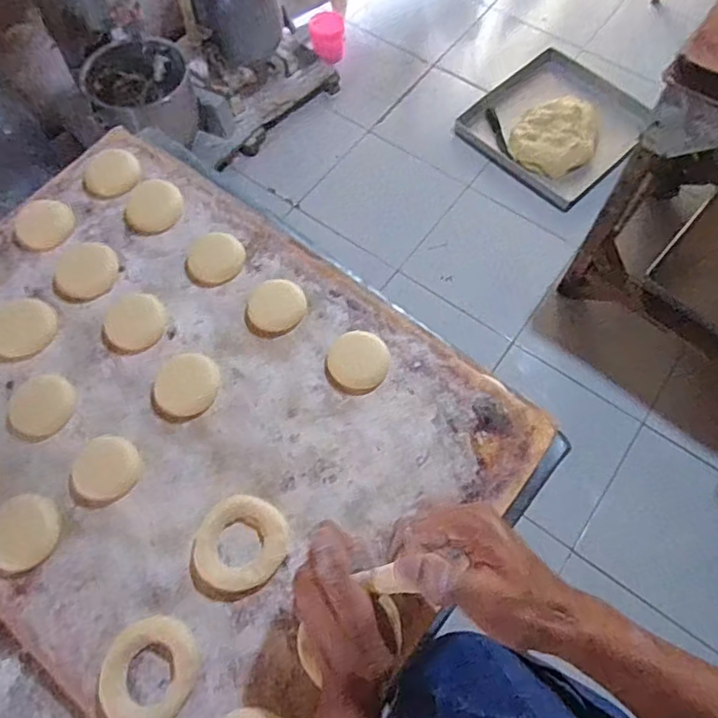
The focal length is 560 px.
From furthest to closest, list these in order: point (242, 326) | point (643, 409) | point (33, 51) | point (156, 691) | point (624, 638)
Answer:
point (33, 51) > point (643, 409) > point (242, 326) > point (156, 691) > point (624, 638)

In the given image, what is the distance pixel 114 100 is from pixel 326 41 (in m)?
0.912

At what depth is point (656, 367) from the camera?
1464mm

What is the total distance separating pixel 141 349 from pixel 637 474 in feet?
4.174

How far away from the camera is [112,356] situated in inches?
21.76

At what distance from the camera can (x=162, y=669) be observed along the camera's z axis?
45.0 centimetres

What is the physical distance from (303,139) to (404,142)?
1.145 ft

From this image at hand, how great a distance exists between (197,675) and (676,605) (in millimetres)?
1260

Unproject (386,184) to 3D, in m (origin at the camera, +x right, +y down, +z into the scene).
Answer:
(0.091, -0.573, 1.832)

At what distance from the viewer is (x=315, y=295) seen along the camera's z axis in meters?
0.575

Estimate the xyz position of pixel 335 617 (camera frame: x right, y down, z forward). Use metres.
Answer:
(-0.015, 0.170, 0.366)

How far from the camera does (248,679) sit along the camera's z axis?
1.466 feet

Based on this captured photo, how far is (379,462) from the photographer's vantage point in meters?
0.509

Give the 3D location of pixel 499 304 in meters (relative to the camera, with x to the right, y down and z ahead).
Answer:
(0.403, -0.155, 1.595)

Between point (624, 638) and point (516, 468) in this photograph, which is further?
point (516, 468)

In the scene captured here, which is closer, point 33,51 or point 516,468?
point 516,468

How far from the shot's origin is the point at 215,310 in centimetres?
57.2

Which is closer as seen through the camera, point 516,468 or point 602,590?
point 516,468

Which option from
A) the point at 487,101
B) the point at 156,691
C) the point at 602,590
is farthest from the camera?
the point at 487,101

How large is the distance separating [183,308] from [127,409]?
0.116 meters

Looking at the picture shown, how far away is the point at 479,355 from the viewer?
1.586 meters

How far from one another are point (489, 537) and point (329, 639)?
5.20 inches

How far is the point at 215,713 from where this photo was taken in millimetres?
436
